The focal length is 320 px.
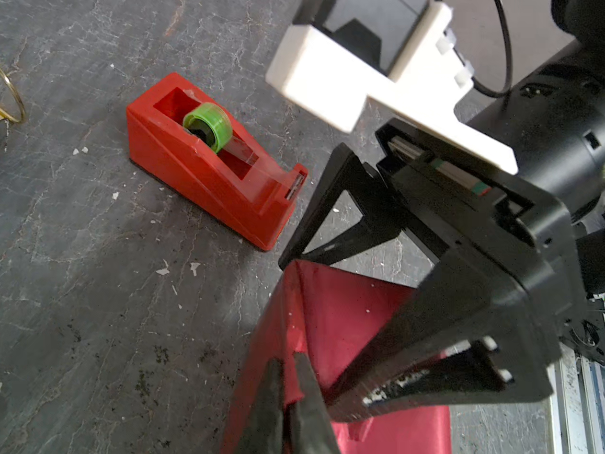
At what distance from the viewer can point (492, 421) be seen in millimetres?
314

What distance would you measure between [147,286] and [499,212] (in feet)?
0.779

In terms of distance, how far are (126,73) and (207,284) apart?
0.762 feet

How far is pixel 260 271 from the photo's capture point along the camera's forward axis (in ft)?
0.945

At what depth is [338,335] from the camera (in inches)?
5.66

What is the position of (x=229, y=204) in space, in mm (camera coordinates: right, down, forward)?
(-62, -19, 265)

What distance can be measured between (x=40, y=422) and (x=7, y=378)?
0.033 m

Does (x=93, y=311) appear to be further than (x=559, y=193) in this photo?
Yes

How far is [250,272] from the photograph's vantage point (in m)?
0.284

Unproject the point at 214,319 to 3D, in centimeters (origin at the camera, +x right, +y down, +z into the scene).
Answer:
(-7.0, 6.7, 25.8)

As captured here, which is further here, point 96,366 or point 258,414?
point 96,366

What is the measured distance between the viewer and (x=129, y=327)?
0.767ft

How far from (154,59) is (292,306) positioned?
339 millimetres

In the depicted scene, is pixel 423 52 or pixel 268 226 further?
pixel 268 226

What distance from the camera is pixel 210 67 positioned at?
36.9cm

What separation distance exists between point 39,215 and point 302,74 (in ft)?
0.835

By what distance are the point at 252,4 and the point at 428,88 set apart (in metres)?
0.455

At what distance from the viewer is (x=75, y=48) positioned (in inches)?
12.29

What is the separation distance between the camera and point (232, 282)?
275 millimetres

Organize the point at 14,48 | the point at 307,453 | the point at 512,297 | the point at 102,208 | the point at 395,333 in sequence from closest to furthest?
the point at 307,453 < the point at 512,297 < the point at 395,333 < the point at 102,208 < the point at 14,48

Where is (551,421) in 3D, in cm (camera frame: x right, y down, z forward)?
(23.8, 17.2, 33.9)

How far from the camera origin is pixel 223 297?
26.7 centimetres

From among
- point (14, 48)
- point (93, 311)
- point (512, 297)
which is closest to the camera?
point (512, 297)
